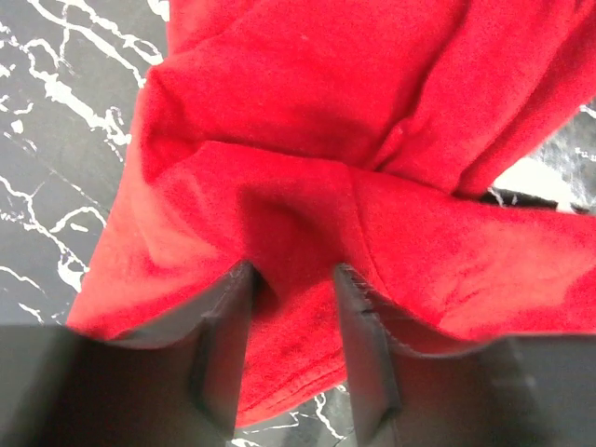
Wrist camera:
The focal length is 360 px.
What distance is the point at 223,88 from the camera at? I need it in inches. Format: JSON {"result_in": 6.1}
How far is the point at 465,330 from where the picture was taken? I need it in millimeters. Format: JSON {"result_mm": 174}
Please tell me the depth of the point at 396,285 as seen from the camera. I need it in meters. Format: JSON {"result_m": 0.167}
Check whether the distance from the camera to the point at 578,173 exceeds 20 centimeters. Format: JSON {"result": false}
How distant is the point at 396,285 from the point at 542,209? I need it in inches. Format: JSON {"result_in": 2.7}
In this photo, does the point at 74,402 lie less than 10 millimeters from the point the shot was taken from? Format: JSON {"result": false}
